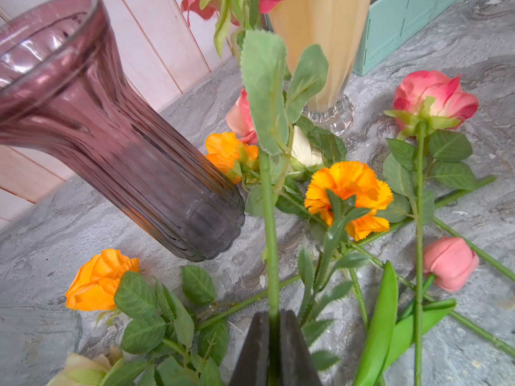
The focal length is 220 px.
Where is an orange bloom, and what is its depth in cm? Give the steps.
Location: (90, 293)
Endpoints: (80, 268), (115, 291)
Apparent span = √((115 − 80)² + (291 − 268)²) = 42 px
True span ≈ 4.3 cm
Depth = focal length × true span / apparent span = 220 × 4.3 / 42 = 22.5 cm
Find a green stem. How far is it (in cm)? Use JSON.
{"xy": [489, 259], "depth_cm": 19.4}
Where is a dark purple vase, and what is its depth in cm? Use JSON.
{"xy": [51, 98], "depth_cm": 9.4}
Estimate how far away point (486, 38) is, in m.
0.32
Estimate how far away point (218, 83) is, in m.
0.42
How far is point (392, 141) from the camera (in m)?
0.26
